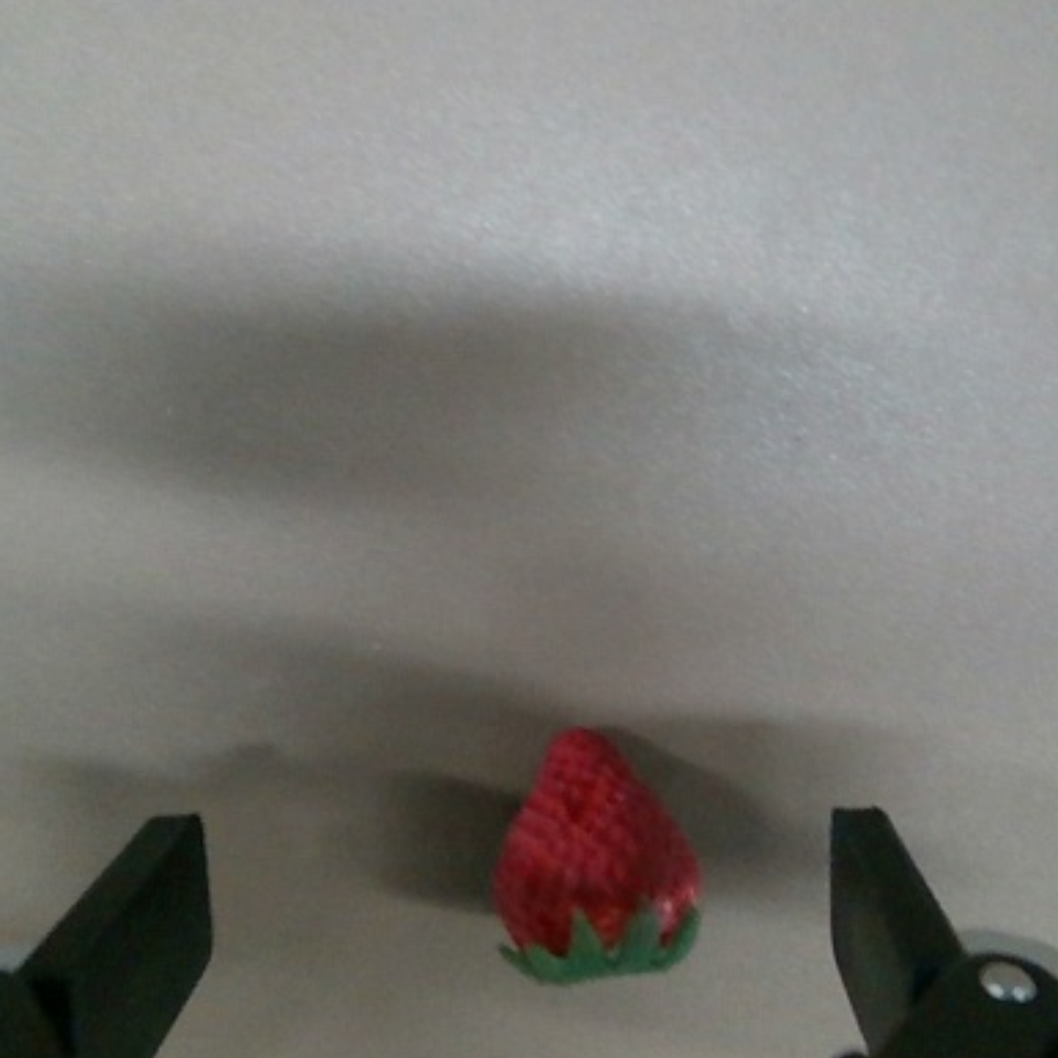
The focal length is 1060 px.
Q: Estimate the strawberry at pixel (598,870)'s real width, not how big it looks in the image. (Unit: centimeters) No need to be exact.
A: 3 cm
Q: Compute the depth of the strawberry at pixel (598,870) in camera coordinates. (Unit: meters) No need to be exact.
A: 0.15 m
